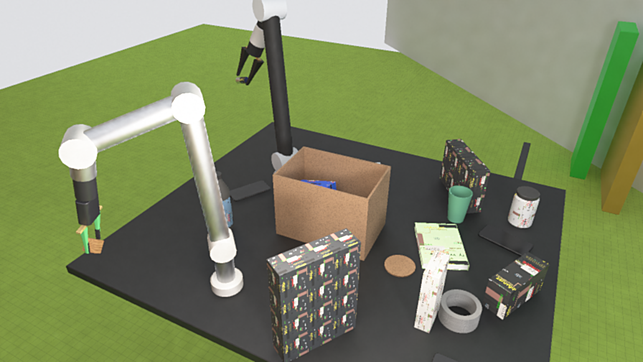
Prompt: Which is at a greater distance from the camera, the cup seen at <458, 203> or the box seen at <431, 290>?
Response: the cup

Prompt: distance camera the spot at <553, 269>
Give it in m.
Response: 1.32 m

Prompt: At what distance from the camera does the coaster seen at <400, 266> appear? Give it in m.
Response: 1.33 m

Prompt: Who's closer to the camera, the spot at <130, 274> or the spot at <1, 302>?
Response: the spot at <130, 274>

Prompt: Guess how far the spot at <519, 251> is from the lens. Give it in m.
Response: 1.38 m

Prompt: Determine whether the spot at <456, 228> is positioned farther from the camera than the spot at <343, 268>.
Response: yes

